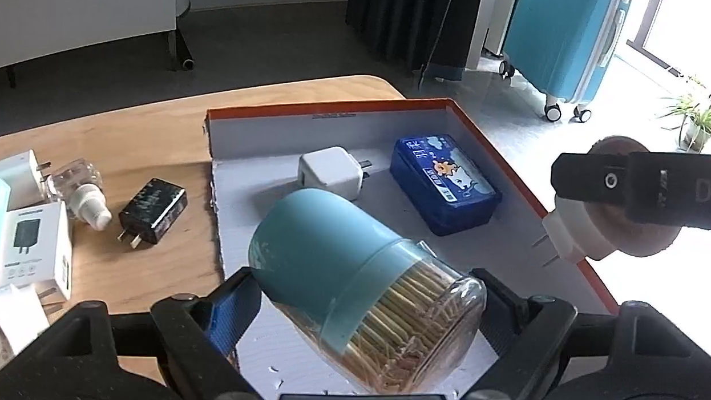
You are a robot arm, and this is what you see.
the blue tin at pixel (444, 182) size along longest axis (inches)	3.5
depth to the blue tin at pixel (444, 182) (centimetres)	30.5
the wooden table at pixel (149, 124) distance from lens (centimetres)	35.8
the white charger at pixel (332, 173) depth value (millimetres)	297
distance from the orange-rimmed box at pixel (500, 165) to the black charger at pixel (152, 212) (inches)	10.0
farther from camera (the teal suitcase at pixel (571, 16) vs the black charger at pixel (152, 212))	teal suitcase
